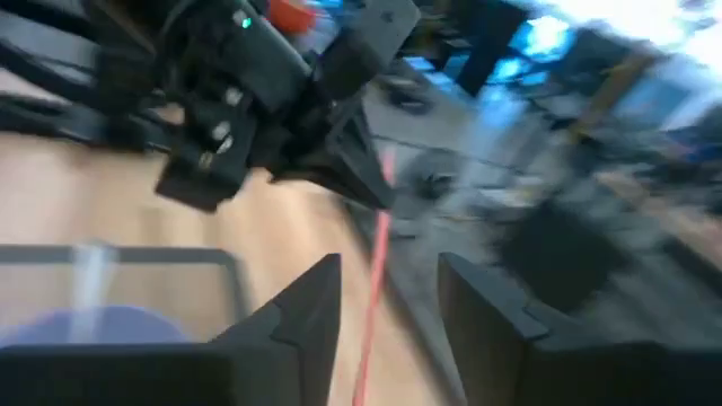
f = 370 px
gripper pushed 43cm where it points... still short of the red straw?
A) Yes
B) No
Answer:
B
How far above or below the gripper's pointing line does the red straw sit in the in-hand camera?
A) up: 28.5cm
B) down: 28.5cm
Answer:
B
